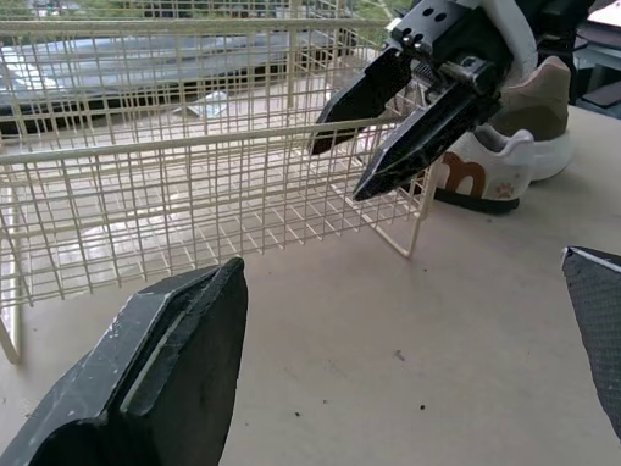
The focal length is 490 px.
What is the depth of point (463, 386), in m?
0.246
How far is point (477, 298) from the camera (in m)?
0.307
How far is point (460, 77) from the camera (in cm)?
23.5
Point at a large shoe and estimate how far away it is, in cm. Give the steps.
Position in the image: (487, 170)
Opposite edges: (479, 210), (491, 128)
Size in the image = √((491 - 479)² + (210 - 128)²) = 83 px
Actual size ≈ 7.2 cm
Distance from the camera = focal length × actual size / size in the image = 490 × 7.2 / 83 = 42.5 cm
